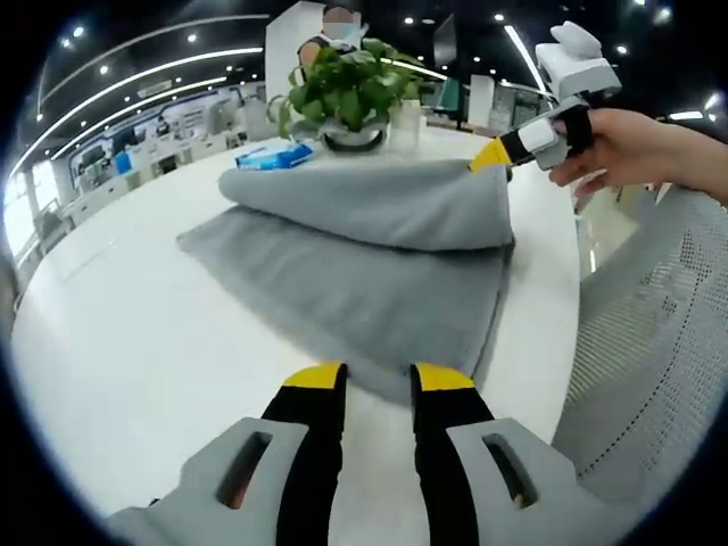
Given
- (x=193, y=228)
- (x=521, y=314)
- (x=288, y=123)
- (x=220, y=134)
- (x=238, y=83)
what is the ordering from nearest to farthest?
(x=521, y=314) → (x=193, y=228) → (x=288, y=123) → (x=220, y=134) → (x=238, y=83)

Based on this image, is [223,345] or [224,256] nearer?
[223,345]

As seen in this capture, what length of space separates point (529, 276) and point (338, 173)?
21.1cm

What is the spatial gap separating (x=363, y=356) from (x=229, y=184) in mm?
256

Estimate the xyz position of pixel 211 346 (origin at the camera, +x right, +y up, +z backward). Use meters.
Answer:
(-0.111, -0.056, -0.130)

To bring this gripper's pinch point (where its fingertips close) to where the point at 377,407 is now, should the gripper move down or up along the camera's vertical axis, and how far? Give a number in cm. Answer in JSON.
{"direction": "down", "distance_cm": 2.4}

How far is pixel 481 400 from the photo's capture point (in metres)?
0.07

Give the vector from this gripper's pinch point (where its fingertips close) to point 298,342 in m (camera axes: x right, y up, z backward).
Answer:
(-0.043, 0.002, -0.012)

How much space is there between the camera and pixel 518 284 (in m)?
0.18

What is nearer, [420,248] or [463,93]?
[420,248]

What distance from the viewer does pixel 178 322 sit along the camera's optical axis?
14.1 centimetres

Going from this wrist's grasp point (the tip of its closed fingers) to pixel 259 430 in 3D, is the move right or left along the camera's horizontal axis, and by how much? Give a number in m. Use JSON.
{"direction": "left", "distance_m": 0.033}

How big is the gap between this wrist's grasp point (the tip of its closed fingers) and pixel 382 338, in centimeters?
1.5

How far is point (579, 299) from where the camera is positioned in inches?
6.54

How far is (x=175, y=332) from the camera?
5.25 inches

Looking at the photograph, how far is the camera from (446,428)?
61 mm

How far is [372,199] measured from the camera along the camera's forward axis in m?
0.22

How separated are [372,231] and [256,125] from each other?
96.78 inches

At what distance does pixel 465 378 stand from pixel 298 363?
91 millimetres

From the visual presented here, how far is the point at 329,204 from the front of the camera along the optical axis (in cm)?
22.7

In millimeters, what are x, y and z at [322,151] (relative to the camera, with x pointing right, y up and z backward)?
(-140, 305, -600)

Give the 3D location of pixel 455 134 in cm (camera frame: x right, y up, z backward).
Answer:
(45.4, 71.4, -114.8)

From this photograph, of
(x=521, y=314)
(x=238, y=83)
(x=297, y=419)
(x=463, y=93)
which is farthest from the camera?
(x=238, y=83)

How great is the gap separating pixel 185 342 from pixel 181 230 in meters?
0.22

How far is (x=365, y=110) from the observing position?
454 mm

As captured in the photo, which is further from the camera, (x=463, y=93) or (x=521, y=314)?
(x=463, y=93)

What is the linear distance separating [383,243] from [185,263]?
0.691 feet
